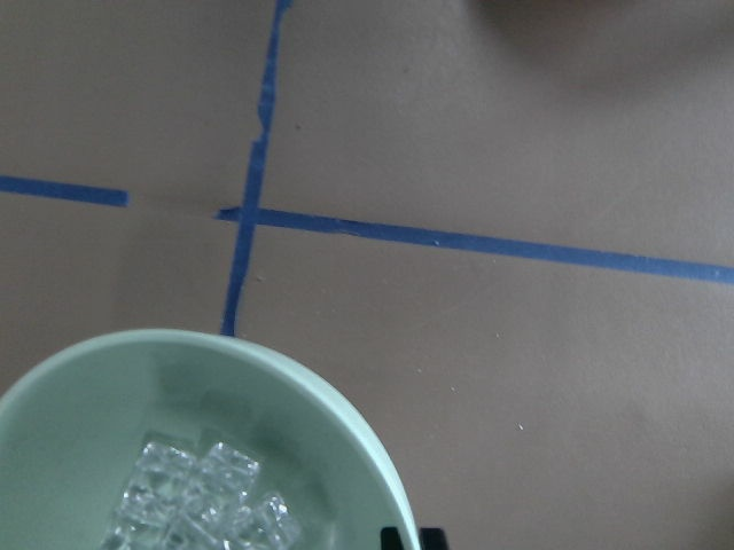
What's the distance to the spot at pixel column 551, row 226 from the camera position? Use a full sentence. The distance between the lens and the spot at pixel column 551, row 226 is 29 cm.
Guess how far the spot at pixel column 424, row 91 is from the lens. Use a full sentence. The depth of the spot at pixel column 424, row 91 is 29 cm.
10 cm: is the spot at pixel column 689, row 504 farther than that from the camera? yes
